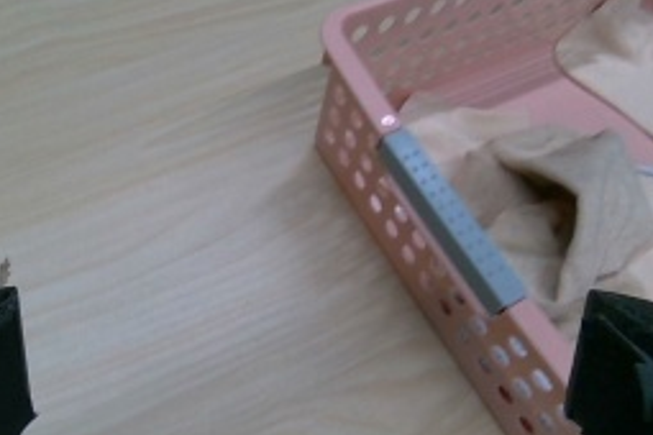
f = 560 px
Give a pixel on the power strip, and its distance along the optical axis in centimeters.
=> No power strip visible
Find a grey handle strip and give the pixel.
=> (451,226)
